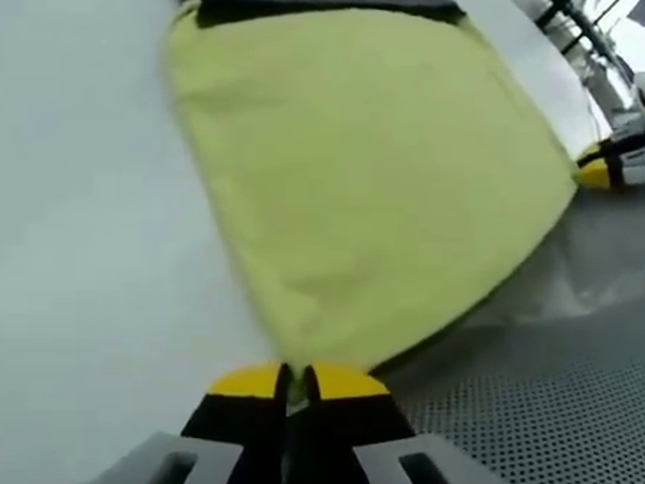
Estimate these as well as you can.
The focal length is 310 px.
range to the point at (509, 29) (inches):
14.3
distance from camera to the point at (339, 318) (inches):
5.3
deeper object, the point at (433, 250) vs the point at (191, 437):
point at (433, 250)
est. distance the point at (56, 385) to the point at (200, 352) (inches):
3.0
